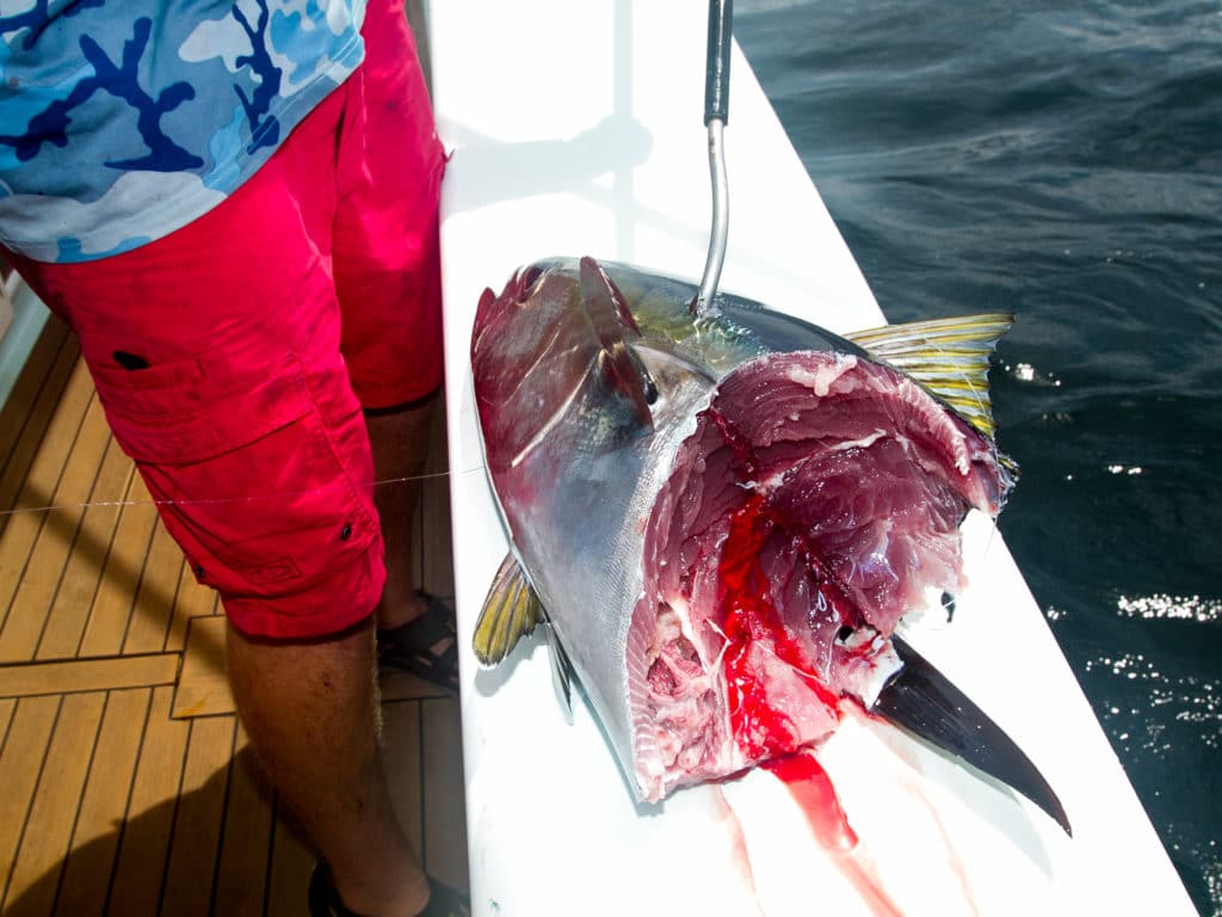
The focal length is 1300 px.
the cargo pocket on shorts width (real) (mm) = 207
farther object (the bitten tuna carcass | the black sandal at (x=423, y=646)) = black sandal
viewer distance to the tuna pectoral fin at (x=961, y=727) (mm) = 1039
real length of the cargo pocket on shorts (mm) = 290
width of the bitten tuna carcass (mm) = 401
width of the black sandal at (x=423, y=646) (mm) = 104
